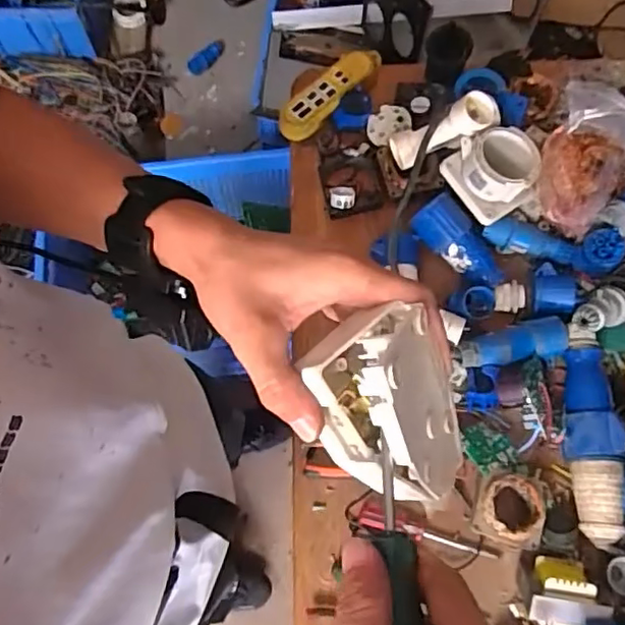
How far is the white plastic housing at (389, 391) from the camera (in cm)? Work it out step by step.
Opposite edges: (366, 309), (424, 503)
Actual size ≈ 9.9 cm
Size in pixels = sqrt((424 - 366)^2 + (503 - 309)^2) = 202 px
Focal length ≈ 610 px
Depth = focal length * actual size / size in pixels = 610 * 9.9 / 202 = 29.9 cm
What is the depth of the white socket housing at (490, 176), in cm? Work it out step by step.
Opposite edges: (460, 200), (534, 143)
Actual size ≈ 12.6 cm
Size in pixels = sqrt((534 - 460)^2 + (200 - 143)^2) = 93 px
Depth = focal length * actual size / size in pixels = 610 * 12.6 / 93 = 82.6 cm
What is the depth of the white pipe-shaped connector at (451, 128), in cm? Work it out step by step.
Opposite edges: (391, 155), (496, 103)
Actual size ≈ 15.8 cm
Size in pixels = sqrt((496 - 391)^2 + (155 - 103)^2) = 117 px
Depth = focal length * actual size / size in pixels = 610 * 15.8 / 117 = 82.4 cm
